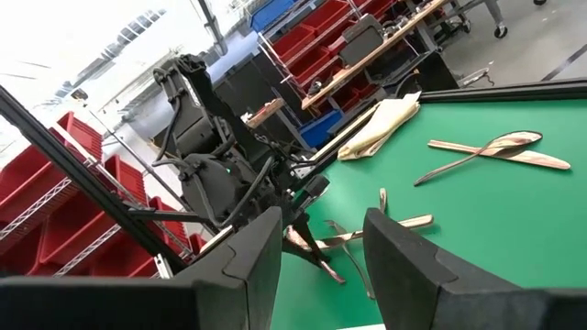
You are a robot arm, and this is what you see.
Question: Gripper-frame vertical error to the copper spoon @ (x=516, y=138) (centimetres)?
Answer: 3.9 down

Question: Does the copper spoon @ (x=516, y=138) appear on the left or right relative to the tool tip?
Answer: right

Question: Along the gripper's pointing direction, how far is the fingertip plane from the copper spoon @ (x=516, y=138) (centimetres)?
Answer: 25.4

